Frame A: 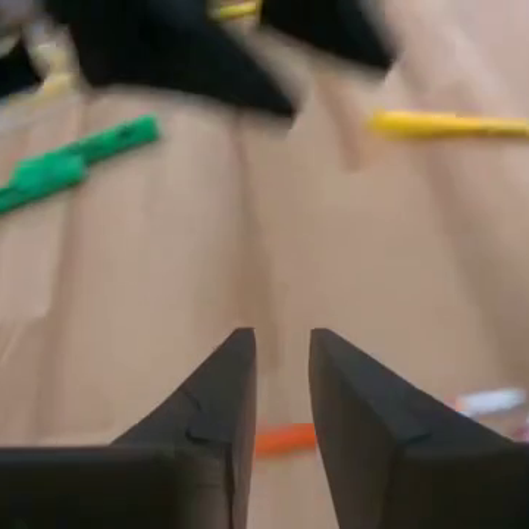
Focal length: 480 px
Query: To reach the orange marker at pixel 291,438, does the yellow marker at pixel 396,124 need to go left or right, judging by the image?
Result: left
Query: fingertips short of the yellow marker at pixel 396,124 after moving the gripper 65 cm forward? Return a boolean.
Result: False
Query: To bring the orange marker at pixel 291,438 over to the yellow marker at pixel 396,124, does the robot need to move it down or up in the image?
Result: up
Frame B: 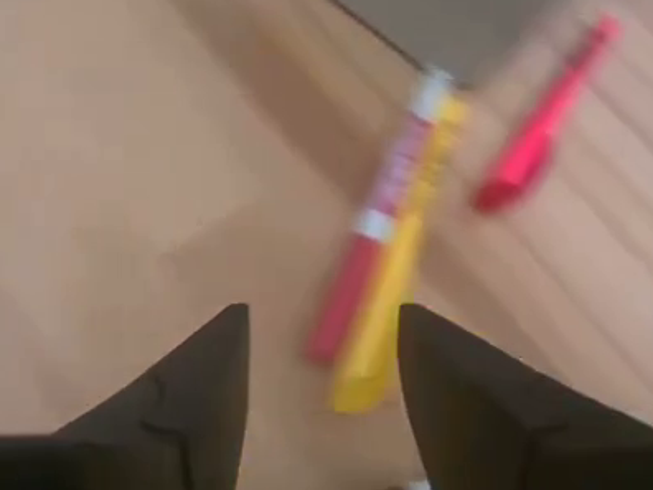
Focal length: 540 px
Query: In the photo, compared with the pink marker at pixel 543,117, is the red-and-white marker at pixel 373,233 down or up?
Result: down
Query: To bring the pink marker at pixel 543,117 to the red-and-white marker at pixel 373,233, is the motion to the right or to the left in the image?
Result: left
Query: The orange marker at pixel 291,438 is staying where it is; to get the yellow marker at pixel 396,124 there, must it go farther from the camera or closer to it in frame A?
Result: closer
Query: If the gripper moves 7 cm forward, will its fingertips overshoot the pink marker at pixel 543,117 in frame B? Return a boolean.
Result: False
